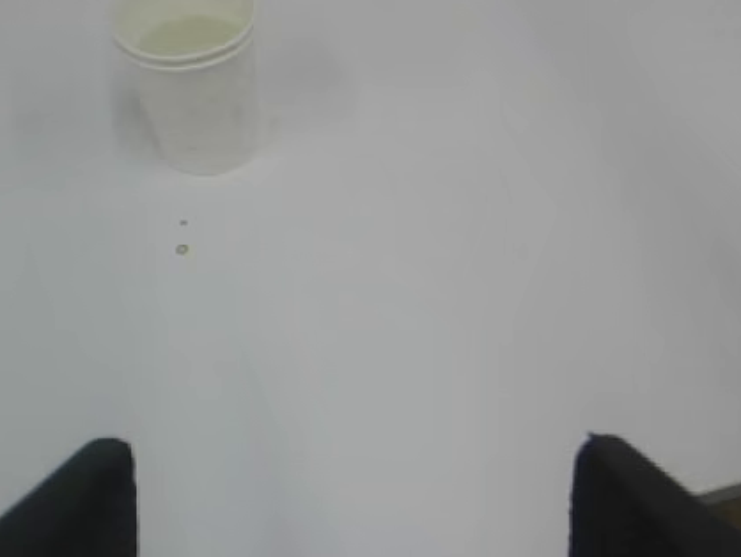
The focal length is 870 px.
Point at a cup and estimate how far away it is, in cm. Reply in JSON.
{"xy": [179, 18], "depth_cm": 46.1}
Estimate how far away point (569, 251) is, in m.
0.43
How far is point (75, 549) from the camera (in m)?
0.10
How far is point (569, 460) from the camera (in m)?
0.37
